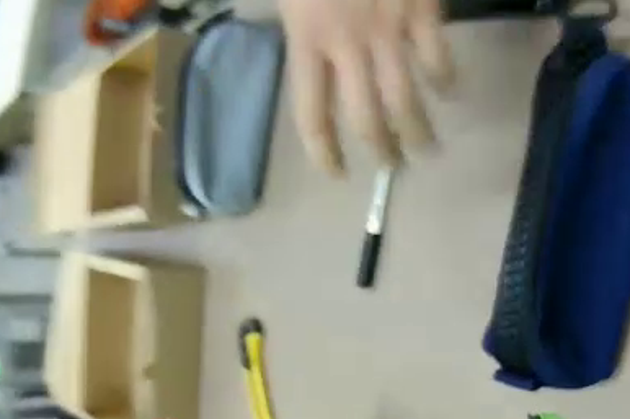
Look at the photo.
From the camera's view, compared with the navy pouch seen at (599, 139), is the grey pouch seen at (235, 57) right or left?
left
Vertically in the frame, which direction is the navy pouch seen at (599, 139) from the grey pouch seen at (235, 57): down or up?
down
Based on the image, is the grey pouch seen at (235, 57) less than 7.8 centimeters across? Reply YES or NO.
NO
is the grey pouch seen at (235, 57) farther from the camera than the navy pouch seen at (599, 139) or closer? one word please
farther
